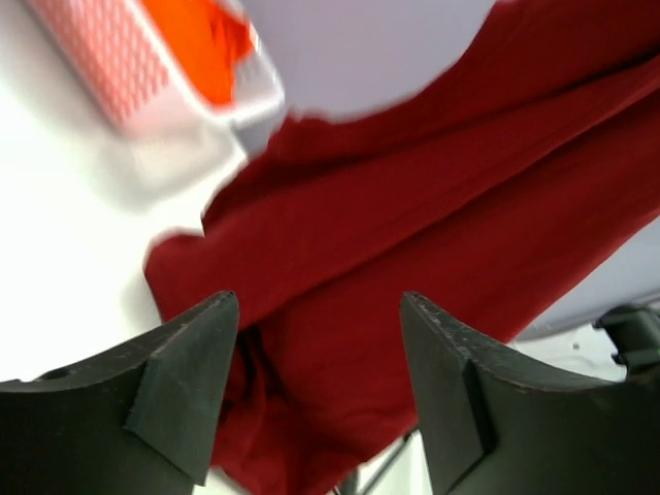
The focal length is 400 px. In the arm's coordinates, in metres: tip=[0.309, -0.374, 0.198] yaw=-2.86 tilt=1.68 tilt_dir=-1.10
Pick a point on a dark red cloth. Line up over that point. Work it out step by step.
Dark red cloth: pixel (475, 155)
Spot straight below the gripper: (11, 428)
Error right in the picture ≈ 0.056 m
Error up in the picture ≈ 0.138 m
Picture right, in the arm's axes = (cos(yaw), sin(yaw)) = (cos(-2.86), sin(-2.86)) = (-0.961, -0.278)
Picture up, in the arm's axes = (-sin(yaw), cos(yaw)) = (0.278, -0.961)
Move = error right × picture right + error up × picture up = 0.056 × (-0.961, -0.278) + 0.138 × (0.278, -0.961) = (-0.015, -0.148) m
Goal = tip + move = (0.309, -0.374) + (-0.015, -0.148) = (0.294, -0.522) m
Distance to move = √((-0.015)² + (-0.148)²) = 0.149 m
Lined up before the move (within 0.02 m)? 0.149 ≥ 0.02, so no
